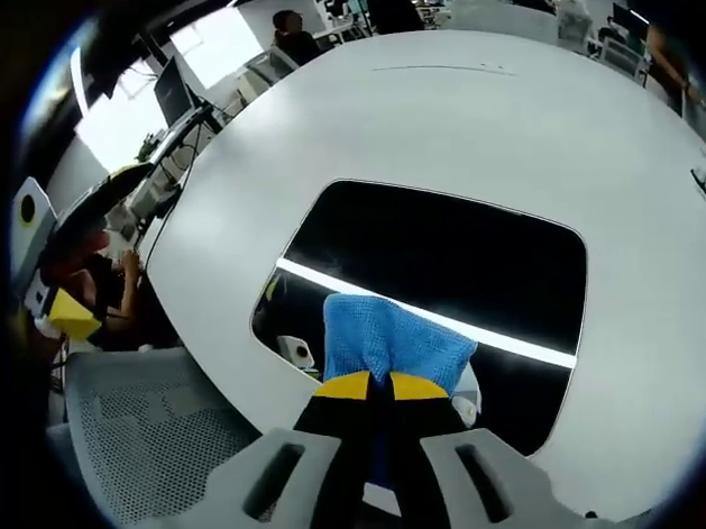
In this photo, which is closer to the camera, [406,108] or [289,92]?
[406,108]

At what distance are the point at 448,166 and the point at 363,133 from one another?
0.405 feet

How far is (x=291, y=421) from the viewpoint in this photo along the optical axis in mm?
136

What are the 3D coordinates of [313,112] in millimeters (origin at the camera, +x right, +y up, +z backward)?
(-71, 260, -342)

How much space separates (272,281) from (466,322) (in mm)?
153

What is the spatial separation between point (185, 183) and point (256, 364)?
546 millimetres

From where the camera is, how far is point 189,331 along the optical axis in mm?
216

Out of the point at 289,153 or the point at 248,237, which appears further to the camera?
the point at 289,153

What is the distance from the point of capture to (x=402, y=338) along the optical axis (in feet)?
0.387

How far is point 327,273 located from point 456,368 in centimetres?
11.2

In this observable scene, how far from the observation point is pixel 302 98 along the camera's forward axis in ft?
1.359

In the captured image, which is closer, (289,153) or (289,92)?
(289,153)

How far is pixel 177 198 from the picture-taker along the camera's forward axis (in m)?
0.456

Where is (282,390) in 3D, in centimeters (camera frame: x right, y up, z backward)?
(-5.3, -9.1, -15.0)

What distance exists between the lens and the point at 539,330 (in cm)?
10.4

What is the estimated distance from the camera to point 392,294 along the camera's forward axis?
5.94 inches

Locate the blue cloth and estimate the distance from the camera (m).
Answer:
(390, 340), 0.118 m

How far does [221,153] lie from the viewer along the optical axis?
436 mm

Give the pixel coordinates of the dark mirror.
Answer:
(443, 275)
